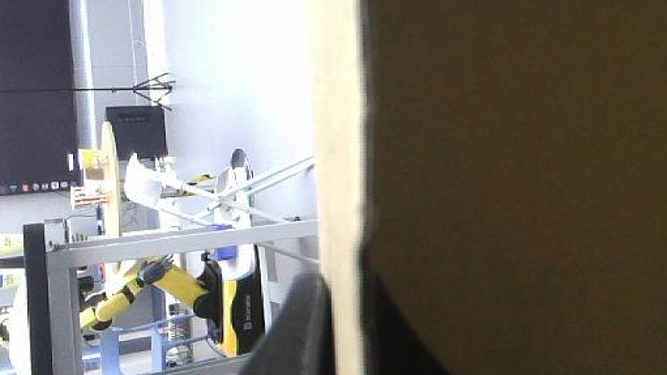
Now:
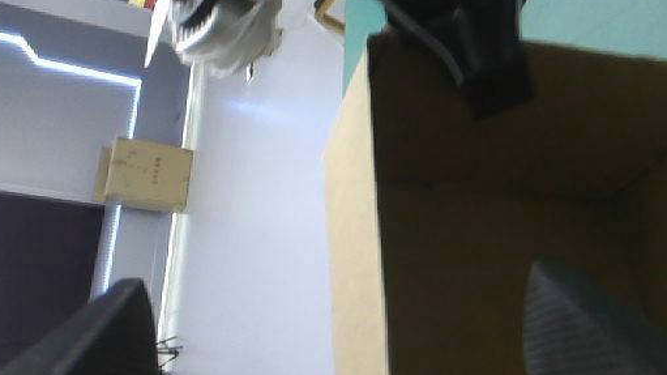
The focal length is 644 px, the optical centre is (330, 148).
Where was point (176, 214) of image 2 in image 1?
out of view
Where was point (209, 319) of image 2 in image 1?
[196, 53]
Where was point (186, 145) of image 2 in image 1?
out of view
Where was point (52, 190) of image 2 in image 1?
out of view
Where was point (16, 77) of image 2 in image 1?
out of view
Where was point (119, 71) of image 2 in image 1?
out of view
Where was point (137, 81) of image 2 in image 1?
out of view
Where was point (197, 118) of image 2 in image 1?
out of view
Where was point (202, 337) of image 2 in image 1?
[193, 71]
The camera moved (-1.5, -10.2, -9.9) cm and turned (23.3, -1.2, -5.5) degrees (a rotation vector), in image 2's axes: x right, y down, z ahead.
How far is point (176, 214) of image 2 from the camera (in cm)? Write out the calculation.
Match in image 1: out of view, so can't triangulate
Depth by eye ≈ 573.3 cm
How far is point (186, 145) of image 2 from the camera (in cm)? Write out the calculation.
Match in image 1: out of view, so can't triangulate
Depth by eye ≈ 591.2 cm
